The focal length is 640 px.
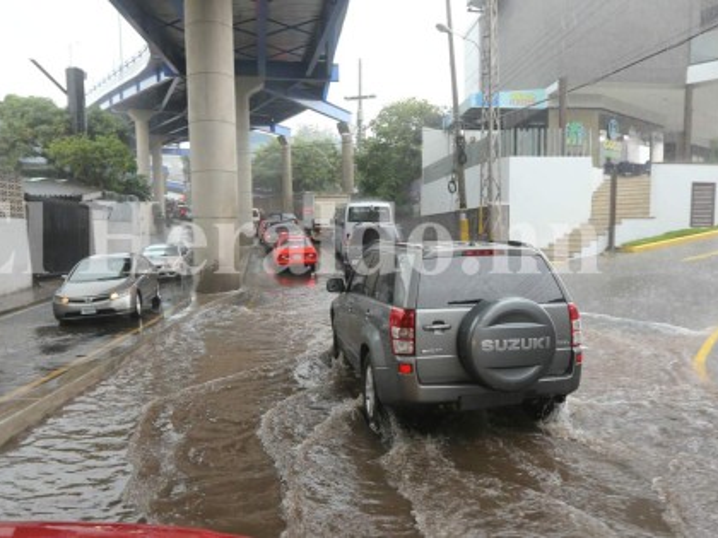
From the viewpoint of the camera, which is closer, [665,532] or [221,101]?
[665,532]

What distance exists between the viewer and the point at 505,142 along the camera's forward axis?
2170cm

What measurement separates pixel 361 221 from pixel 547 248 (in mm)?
6227

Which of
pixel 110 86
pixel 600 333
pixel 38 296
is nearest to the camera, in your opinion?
pixel 600 333

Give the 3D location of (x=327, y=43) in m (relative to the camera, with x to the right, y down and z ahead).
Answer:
(-1.67, -11.83, 33.52)

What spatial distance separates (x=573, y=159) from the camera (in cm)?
2024

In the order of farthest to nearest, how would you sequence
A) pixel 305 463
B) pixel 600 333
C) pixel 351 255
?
pixel 351 255 → pixel 600 333 → pixel 305 463

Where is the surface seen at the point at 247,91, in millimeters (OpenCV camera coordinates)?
(-6450, -10221, 36595)

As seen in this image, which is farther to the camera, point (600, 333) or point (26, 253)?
point (26, 253)

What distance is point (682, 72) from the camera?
31328 mm

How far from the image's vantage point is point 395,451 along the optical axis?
5.10 m

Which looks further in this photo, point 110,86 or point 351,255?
point 110,86

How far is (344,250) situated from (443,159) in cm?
1212

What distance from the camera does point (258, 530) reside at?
391 cm

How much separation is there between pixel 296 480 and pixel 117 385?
3766mm

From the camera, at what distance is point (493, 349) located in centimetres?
486

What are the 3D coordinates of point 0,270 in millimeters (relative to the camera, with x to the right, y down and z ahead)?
(-9562, 46, 16744)

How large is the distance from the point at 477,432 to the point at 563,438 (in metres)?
0.71

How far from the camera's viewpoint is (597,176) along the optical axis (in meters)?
20.7

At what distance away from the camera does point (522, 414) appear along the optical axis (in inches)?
237

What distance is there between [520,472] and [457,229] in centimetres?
1976

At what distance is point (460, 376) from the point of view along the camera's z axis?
5.00 meters

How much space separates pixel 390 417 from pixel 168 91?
133 ft
